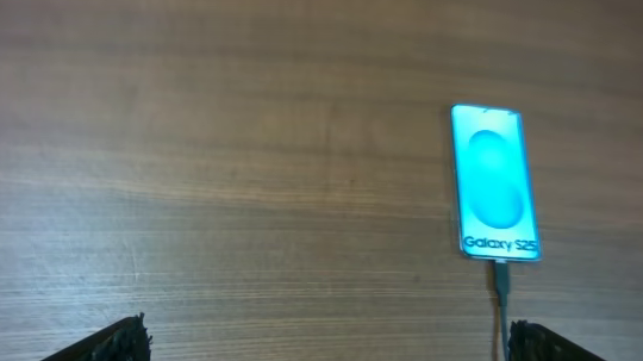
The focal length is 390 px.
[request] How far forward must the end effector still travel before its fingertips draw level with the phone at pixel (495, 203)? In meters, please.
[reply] 0.228 meters
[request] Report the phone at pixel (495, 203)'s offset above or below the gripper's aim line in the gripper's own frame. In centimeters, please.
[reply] 7.2 centimeters down
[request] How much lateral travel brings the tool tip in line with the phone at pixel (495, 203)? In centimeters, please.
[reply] 13.7 centimeters right
